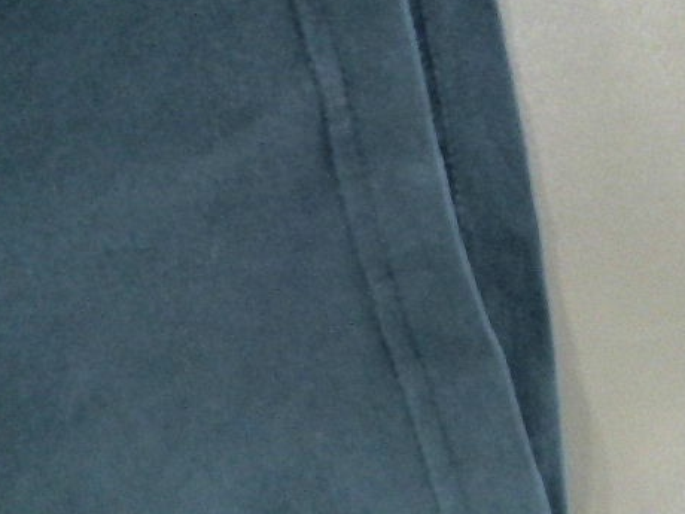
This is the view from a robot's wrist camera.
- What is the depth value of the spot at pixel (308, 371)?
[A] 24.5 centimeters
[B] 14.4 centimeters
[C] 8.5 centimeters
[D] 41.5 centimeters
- B
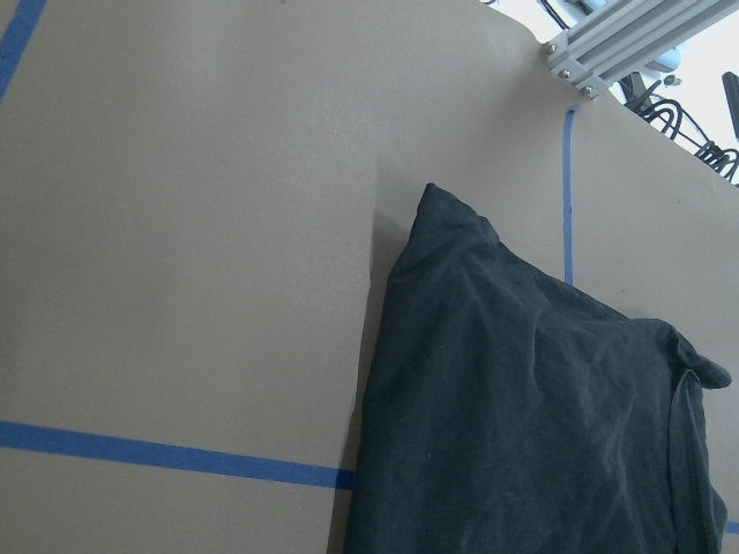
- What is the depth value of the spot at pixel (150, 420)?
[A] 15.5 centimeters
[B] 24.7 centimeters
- B
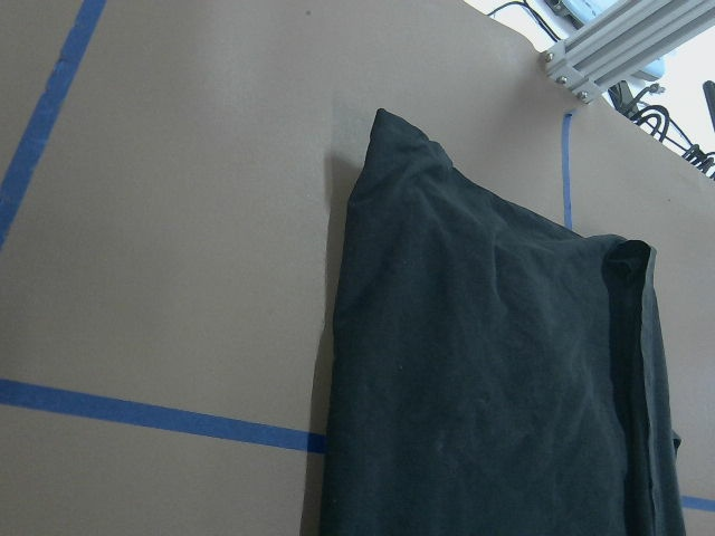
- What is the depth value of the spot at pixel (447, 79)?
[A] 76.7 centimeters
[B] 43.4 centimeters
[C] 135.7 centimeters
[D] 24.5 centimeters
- B
